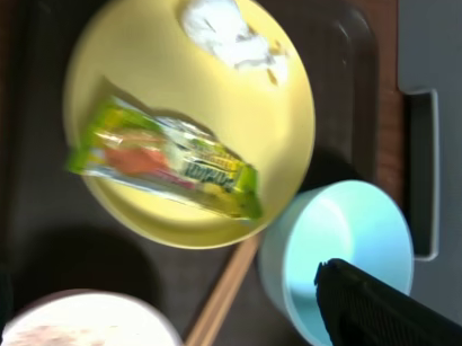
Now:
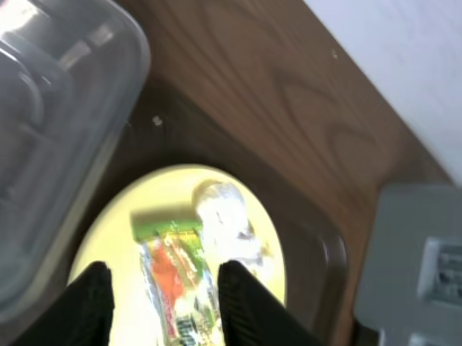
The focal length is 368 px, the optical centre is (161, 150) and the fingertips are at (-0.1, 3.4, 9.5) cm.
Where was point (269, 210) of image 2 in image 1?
[267, 7]
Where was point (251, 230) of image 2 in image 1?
[252, 31]
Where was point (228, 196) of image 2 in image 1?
[213, 2]
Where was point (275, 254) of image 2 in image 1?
[289, 52]
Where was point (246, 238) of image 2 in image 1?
[246, 39]
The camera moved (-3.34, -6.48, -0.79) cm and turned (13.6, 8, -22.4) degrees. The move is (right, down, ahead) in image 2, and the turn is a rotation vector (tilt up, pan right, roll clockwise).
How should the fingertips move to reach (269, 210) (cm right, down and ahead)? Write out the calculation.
In image 1: (267, 7)
Lens distortion: small
Corrected for the turn = (267, 7) rotated by (-13.6, -8, 22.4) degrees = (237, 138)
Shift in y = 138 - 210 = -72 px
Pixels from centre = 138 - 150 = -12 px
Depth = (focal length · move down - pixels from centre · move ahead) / shift = (368 · (-6.48) - (-12) · (-0.79)) / (-72) = (-2384.64 - 9.48) / (-72) = -2394.12 / (-72) = 33.3 cm
Right of the camera = (x - centre x) · depth / focal length = (269 - 161) · 33.3 / 368 = 9.8 cm
Down from the camera = (y - centre y) · depth / focal length = (210 - 150) · 33.3 / 368 = 5.4 cm
From the fingertips = (right, down, depth) - fingertips = (9.8, 5.4, 33.3) - (-0.1, 3.4, 9.5) = (9.9, 2.0, 23.8) cm
Between the fingers? no
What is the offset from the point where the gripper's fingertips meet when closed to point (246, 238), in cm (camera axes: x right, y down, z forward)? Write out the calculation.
In image 1: (246, 39)
Lens distortion: small
Corrected for the turn = (246, 39) rotated by (-13.6, -8, 22.4) degrees = (210, 158)
Shift in y = 158 - 238 = -80 px
Pixels from centre = 158 - 150 = 8 px
Depth = (focal length · move down - pixels from centre · move ahead) / shift = (368 · (-6.48) - 8 · (-0.79)) / (-80) = (-2384.64 - (-6.32)) / (-80) = -2378.32 / (-80) = 29.7 cm
Right of the camera = (x - centre x) · depth / focal length = (246 - 161) · 29.7 / 368 = 6.9 cm
Down from the camera = (y - centre y) · depth / focal length = (238 - 150) · 29.7 / 368 = 7.1 cm
From the fingertips = (right, down, depth) - fingertips = (6.9, 7.1, 29.7) - (-0.1, 3.4, 9.5) = (7.0, 3.7, 20.2) cm
Between the fingers? no
